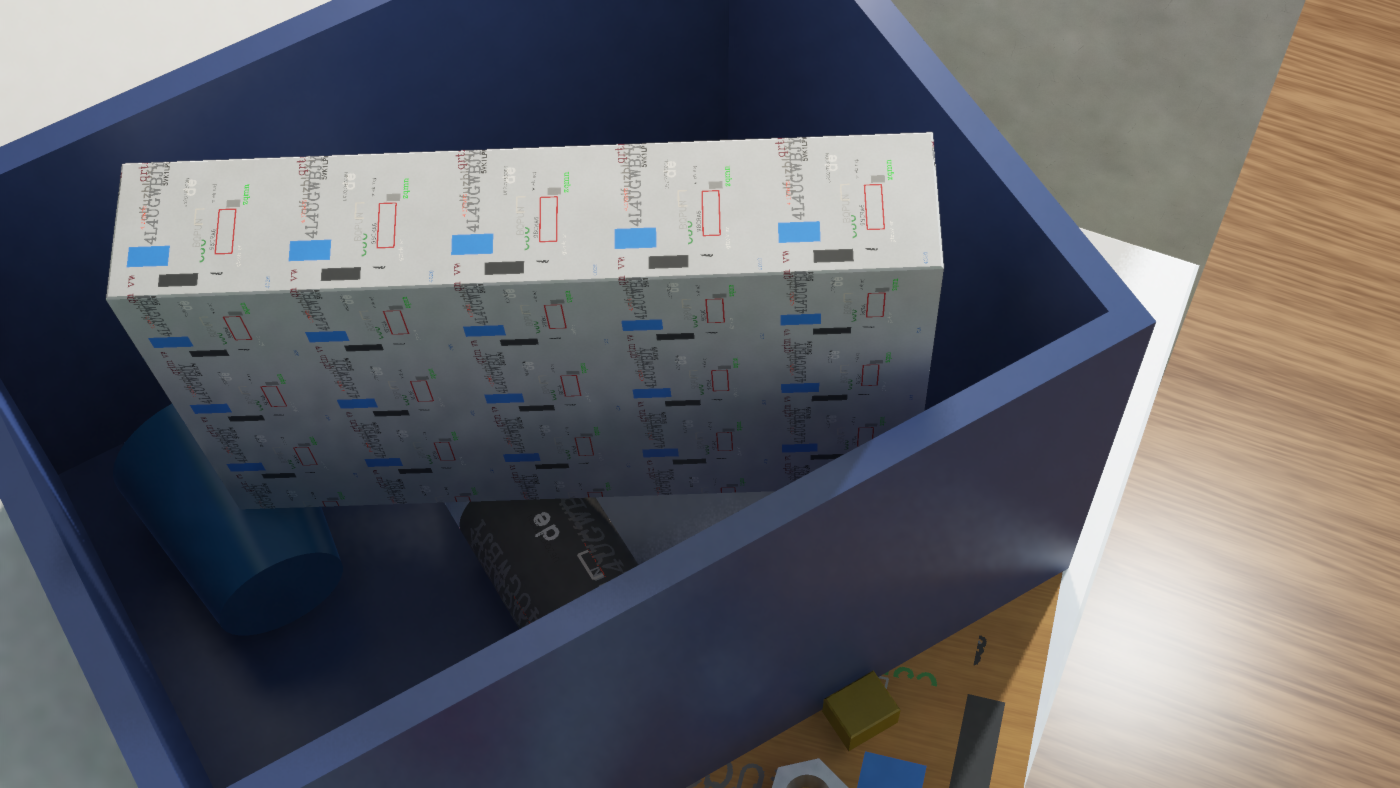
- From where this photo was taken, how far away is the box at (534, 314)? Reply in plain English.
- That's 73.6 cm.
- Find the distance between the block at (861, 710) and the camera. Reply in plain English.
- It's 91.2 cm away.
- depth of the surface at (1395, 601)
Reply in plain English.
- Close to 182.7 cm.
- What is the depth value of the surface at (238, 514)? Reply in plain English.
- The depth is 89.4 cm.
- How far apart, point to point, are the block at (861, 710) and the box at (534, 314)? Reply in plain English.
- That's roughly 27.6 cm.
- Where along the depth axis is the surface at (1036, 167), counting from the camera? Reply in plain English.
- Estimated at 140.7 cm.
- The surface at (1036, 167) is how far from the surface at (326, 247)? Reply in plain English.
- About 77.8 cm apart.
